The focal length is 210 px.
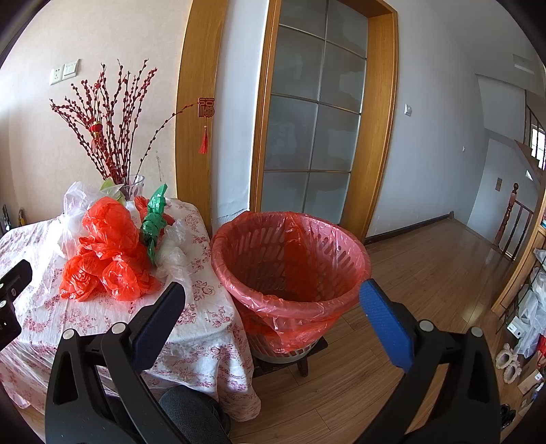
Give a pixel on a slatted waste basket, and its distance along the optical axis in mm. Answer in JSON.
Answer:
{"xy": [290, 260], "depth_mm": 512}

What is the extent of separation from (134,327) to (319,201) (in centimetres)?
168.7

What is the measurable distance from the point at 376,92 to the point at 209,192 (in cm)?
139.9

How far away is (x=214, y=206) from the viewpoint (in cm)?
100.8

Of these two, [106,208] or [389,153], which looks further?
[389,153]

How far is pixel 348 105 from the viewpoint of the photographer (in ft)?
4.484

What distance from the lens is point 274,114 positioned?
3.975 feet

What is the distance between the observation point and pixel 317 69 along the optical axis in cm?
114.8

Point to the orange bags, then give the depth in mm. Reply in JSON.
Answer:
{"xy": [109, 253], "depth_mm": 222}

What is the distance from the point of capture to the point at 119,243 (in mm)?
240

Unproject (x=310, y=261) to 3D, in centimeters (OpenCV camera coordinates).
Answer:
(9.1, 9.4, 49.7)

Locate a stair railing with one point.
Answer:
[504, 221]

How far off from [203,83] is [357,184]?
1356mm

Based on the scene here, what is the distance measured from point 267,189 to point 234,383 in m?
1.256

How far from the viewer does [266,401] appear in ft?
2.015

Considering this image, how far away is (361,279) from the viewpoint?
29.9 cm

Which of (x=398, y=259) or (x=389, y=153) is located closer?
(x=389, y=153)

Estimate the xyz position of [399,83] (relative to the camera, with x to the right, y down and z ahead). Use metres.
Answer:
(0.956, -1.040, 1.105)

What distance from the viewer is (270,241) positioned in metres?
0.486

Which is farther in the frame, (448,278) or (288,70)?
(448,278)
